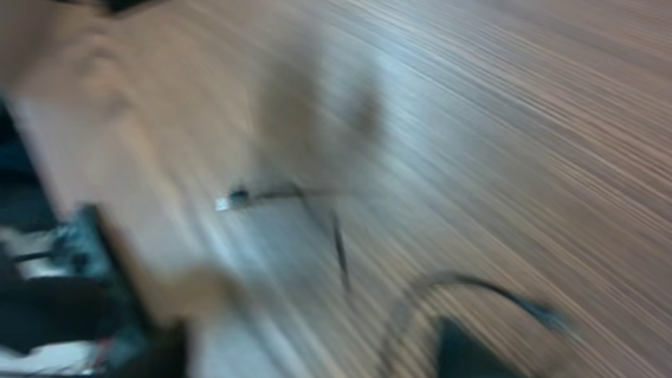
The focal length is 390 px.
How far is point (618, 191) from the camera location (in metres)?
0.229

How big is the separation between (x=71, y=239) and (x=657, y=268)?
52.3 centimetres

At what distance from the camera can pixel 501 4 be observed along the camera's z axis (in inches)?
11.33

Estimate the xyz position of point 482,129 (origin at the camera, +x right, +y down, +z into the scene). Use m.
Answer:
(0.102, -0.041, 0.273)

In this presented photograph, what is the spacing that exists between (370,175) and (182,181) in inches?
8.44

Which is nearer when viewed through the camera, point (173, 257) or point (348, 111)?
point (348, 111)

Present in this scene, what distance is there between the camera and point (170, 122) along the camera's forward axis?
1.424 ft

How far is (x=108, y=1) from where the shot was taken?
247 mm

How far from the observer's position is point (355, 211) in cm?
30.2

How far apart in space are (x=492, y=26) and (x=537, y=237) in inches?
6.14

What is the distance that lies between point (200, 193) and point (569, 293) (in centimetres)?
32.1

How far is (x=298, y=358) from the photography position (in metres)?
0.294

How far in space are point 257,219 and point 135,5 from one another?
0.622 feet

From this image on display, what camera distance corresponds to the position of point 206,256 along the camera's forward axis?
0.362m

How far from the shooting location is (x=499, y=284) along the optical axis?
0.803 ft

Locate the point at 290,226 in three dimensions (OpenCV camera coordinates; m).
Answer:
(-0.039, 0.032, 0.326)

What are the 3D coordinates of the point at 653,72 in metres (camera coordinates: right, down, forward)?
(0.188, -0.069, 0.235)

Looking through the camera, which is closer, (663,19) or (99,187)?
(663,19)

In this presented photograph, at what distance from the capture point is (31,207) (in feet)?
5.703

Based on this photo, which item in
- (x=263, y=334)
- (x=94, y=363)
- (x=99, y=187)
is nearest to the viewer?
(x=263, y=334)

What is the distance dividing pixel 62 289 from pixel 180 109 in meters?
0.219

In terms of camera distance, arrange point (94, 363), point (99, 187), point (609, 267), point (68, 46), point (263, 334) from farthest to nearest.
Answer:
1. point (68, 46)
2. point (99, 187)
3. point (94, 363)
4. point (263, 334)
5. point (609, 267)

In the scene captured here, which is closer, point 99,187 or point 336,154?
point 336,154
